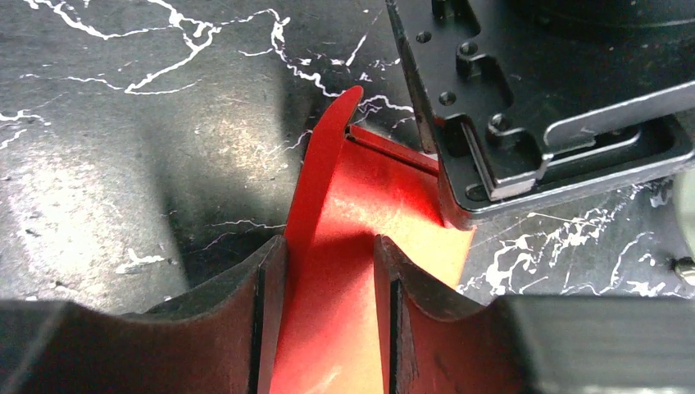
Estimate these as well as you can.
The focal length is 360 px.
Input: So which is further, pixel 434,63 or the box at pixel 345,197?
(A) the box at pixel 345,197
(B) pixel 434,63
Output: A
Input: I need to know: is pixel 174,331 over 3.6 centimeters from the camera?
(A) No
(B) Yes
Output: B
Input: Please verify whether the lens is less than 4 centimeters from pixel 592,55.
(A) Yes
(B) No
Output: B
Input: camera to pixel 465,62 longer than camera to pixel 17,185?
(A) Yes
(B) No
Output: B
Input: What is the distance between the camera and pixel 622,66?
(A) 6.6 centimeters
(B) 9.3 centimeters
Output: A
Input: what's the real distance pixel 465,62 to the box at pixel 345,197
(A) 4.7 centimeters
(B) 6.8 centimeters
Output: B
